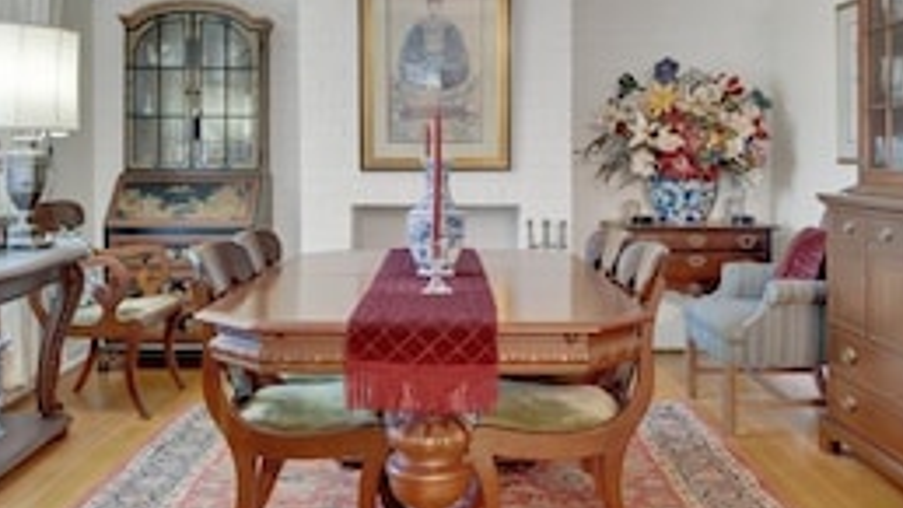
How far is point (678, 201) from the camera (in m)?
5.684
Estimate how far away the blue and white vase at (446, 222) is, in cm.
325.0
